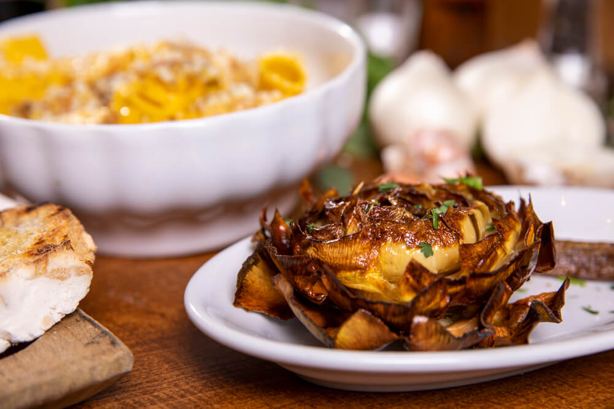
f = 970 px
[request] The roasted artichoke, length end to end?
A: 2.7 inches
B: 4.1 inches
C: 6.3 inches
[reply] B
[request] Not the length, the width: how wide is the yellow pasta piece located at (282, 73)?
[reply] 0.9 inches
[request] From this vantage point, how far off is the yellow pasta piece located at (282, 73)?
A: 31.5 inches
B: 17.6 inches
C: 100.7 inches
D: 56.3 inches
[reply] B
